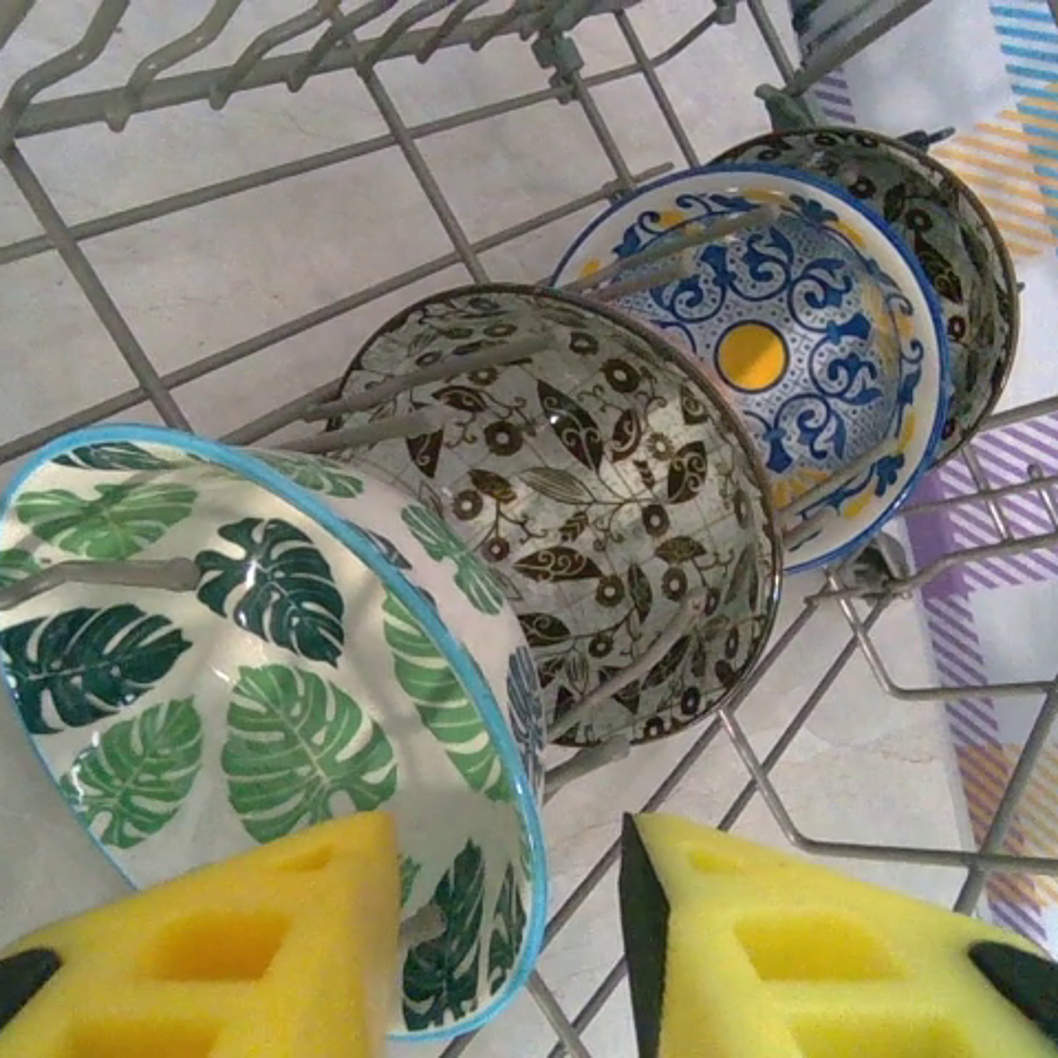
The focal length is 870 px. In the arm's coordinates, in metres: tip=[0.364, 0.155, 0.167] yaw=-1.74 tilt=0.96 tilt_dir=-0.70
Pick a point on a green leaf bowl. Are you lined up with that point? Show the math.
Green leaf bowl: at (223, 638)
Going straight down, the gripper lands at: (181, 841)
Error right in the picture ≈ 0.003 m
Error up in the picture ≈ 0.044 m
Picture right, in the arm's axes = (cos(yaw), sin(yaw)) = (cos(-1.74), sin(-1.74)) = (-0.168, -0.986)
Picture up, in the arm's axes = (-sin(yaw), cos(yaw)) = (0.986, -0.168)
Move = error right * picture right + error up * picture up = 0.003 * (-0.168, -0.986) + 0.044 * (0.986, -0.168) = (0.043, -0.010) m
Goal = tip + move = (0.364, 0.155) + (0.043, -0.010) = (0.407, 0.145) m
Length of the move = sqrt(0.043^2 + (-0.010)^2) = 0.044 m
Lined up (within 0.02 m)? 0.044 >= 0.02, so no
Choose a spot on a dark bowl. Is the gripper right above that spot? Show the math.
Dark bowl: at (962, 221)
Going straight down, the gripper lands at: (181, 841)
Error right in the picture ≈ 0.152 m
Error up in the picture ≈ 0.153 m
Picture right, in the arm's axes = (cos(yaw), sin(yaw)) = (cos(-1.74), sin(-1.74)) = (-0.168, -0.986)
Picture up, in the arm's axes = (-sin(yaw), cos(yaw)) = (0.986, -0.168)
Move = error right * picture right + error up * picture up = 0.152 * (-0.168, -0.986) + 0.153 * (0.986, -0.168) = (0.125, -0.176) m
Goal = tip + move = (0.364, 0.155) + (0.125, -0.176) = (0.489, -0.021) m
Length of the move = sqrt(0.125^2 + (-0.176)^2) = 0.216 m
Lined up (within 0.02 m)? 0.216 >= 0.02, so no
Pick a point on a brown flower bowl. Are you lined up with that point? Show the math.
Brown flower bowl: at (576, 508)
Going straight down, the gripper lands at: (181, 841)
Error right in the picture ≈ 0.094 m
Error up in the picture ≈ 0.089 m
Picture right, in the arm's axes = (cos(yaw), sin(yaw)) = (cos(-1.74), sin(-1.74)) = (-0.168, -0.986)
Picture up, in the arm's axes = (-sin(yaw), cos(yaw)) = (0.986, -0.168)
Move = error right * picture right + error up * picture up = 0.094 * (-0.168, -0.986) + 0.089 * (0.986, -0.168) = (0.072, -0.108) m
Goal = tip + move = (0.364, 0.155) + (0.072, -0.108) = (0.436, 0.047) m
Length of the move = sqrt(0.072^2 + (-0.108)^2) = 0.130 m
Lined up (within 0.02 m)? 0.130 >= 0.02, so no
